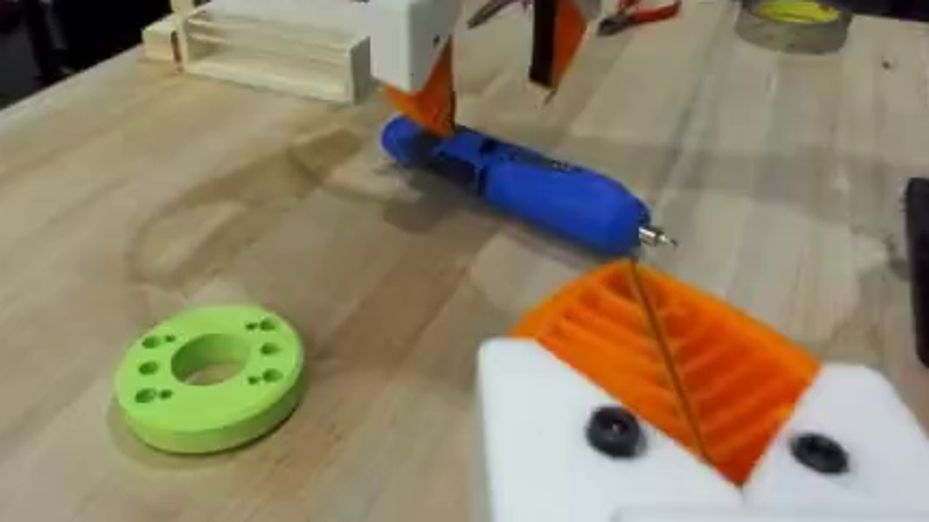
<question>Give your best guess for how wide the blue screwdriver is.
a. 1.7 inches
b. 3.5 inches
c. 0.8 inches
d. 7.4 inches</question>
<answer>a.</answer>
<question>Give your best guess for how wide the green disc is.
a. 5.6 inches
b. 2.1 inches
c. 3.4 inches</question>
<answer>c.</answer>
<question>Compute the real length of the blue screwdriver.
a. 8.3 inches
b. 17.7 inches
c. 37.7 inches
d. 80.1 inches</question>
<answer>a.</answer>
<question>From where this photo was taken, how far away is the green disc?
a. 15.7 inches
b. 3.3 inches
c. 7.1 inches</question>
<answer>a.</answer>
